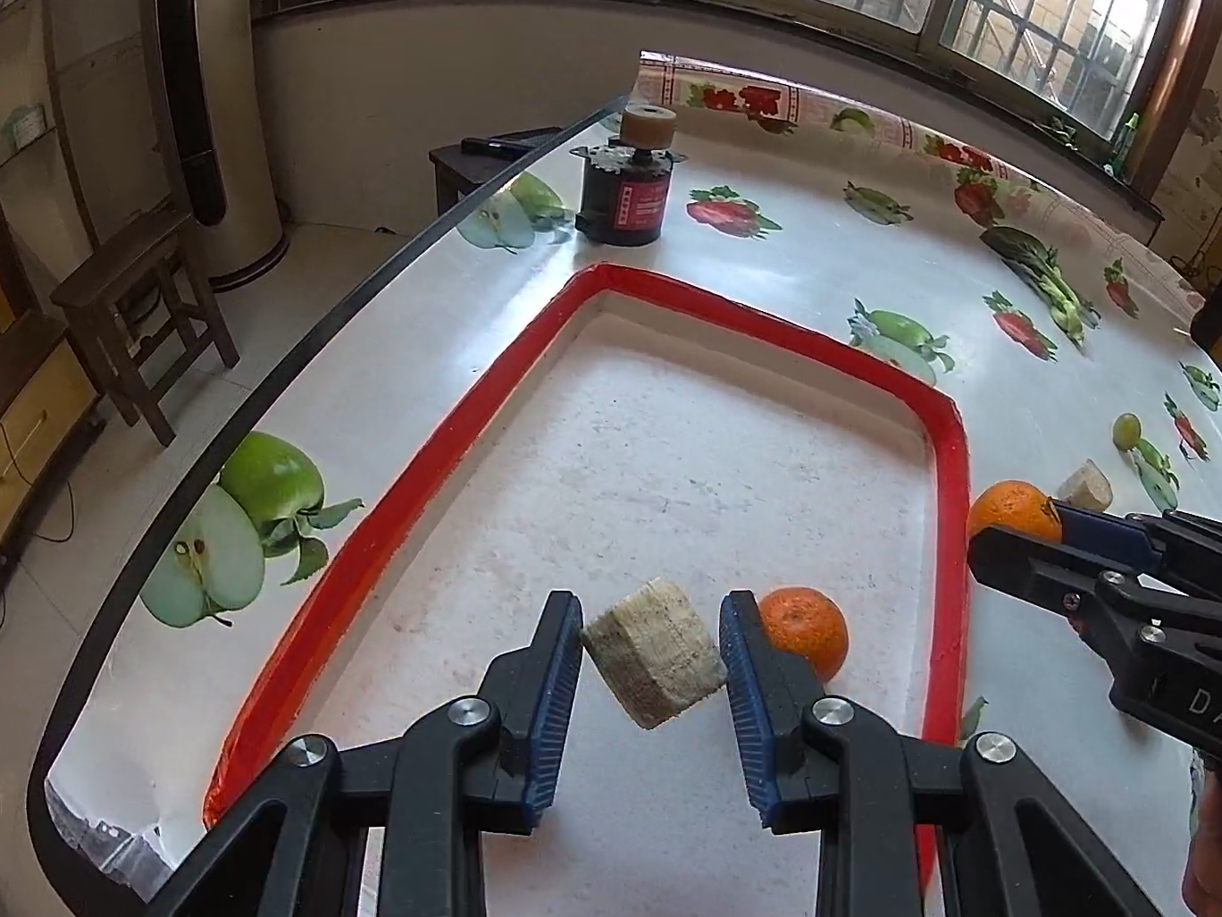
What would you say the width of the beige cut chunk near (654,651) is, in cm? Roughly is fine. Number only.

2

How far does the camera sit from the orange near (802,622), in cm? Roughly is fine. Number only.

16

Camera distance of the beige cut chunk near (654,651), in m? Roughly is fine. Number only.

0.10

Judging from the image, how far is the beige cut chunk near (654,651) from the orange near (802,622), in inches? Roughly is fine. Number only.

3

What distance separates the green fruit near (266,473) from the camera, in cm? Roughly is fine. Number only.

18

